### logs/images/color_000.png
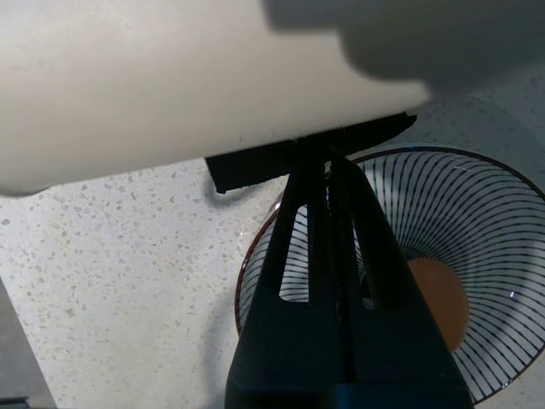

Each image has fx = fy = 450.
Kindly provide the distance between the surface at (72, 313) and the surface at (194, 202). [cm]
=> about 11.0 cm
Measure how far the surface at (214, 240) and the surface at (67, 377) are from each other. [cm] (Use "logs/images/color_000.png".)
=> about 14.4 cm
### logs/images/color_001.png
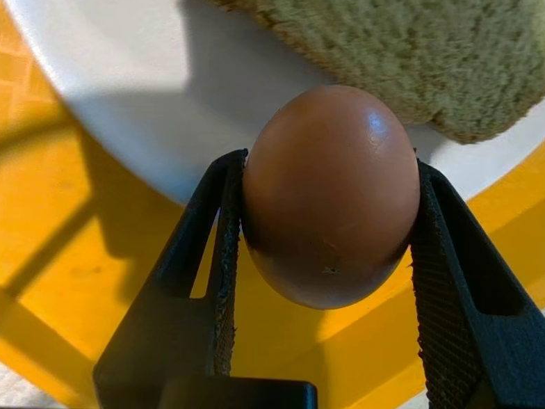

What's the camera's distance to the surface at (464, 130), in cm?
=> about 14.5 cm
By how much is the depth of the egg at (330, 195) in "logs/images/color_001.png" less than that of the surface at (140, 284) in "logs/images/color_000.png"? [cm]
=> 17.7 cm
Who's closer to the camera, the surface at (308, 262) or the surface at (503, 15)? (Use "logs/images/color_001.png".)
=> the surface at (308, 262)
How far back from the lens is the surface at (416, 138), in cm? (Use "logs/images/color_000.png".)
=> about 23.2 cm
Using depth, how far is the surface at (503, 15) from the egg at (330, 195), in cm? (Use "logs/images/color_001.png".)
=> about 8.6 cm
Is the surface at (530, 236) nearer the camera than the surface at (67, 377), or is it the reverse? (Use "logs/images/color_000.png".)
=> the surface at (530, 236)
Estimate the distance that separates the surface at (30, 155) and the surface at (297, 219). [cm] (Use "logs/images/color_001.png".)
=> about 8.1 cm
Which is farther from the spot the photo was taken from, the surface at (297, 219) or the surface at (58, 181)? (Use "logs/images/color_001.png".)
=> the surface at (58, 181)
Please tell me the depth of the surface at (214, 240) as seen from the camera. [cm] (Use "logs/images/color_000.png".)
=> about 25.8 cm
